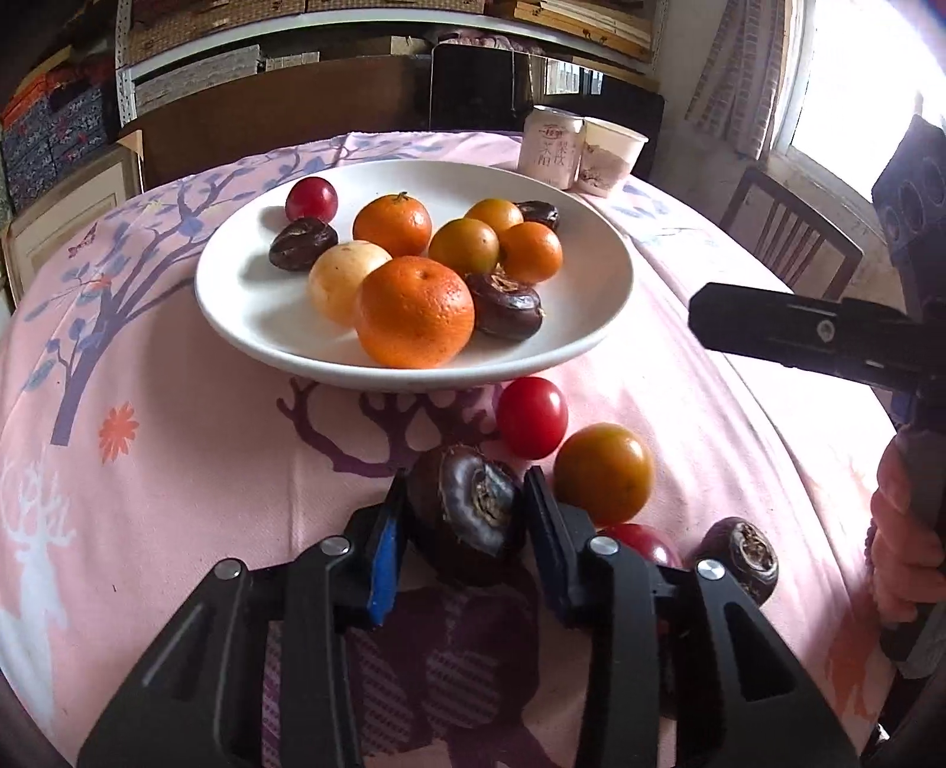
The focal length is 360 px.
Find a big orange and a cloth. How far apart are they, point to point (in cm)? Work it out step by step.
Big orange: at (414, 311), depth ≈ 12.1 cm
Cloth: at (177, 473), depth ≈ 11.3 cm
Gap in the image plane ≈ 12.0 cm
Depth gap = 12.1 − 11.3 = 0.8 cm
Straight-line distance = √(gap in the image plane² + depth gap²) = √(12.0² + 0.8²) = 12.0 cm
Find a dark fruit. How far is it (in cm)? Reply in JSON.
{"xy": [467, 508], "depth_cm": 9.8}
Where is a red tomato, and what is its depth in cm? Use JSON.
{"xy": [530, 417], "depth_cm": 12.6}
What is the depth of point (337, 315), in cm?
15.3
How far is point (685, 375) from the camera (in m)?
0.182
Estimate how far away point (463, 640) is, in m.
0.096
